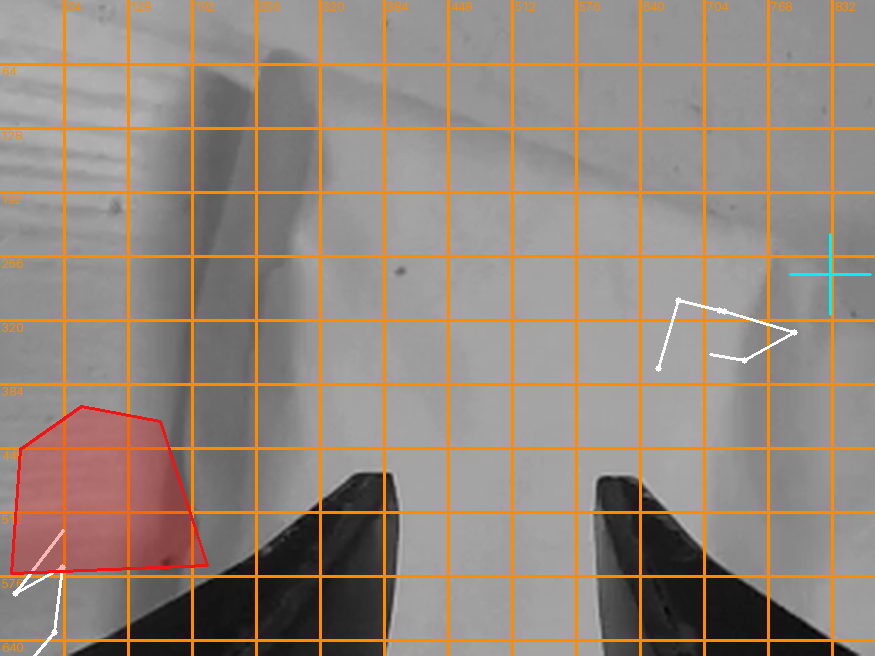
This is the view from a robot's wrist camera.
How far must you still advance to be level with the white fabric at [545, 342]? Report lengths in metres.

approximately 0.072m

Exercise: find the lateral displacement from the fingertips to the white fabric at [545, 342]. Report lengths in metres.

right by 0.009m

